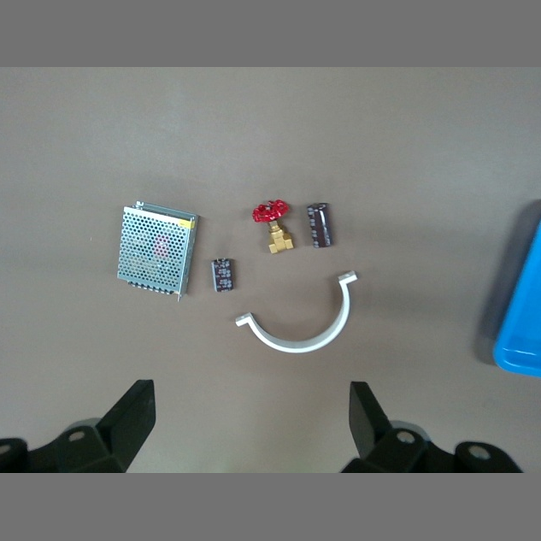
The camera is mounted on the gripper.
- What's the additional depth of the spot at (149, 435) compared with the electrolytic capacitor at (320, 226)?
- Roughly 5.5 inches farther from the camera.
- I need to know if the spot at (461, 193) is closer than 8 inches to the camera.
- No
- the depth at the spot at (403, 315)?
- Approximately 20.6 inches.
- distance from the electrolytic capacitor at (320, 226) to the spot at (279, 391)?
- Around 11.6 inches, point to point.
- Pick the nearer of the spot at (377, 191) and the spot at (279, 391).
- The nearer one is the spot at (377, 191).
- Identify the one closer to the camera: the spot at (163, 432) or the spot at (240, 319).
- The spot at (240, 319), by the look of it.
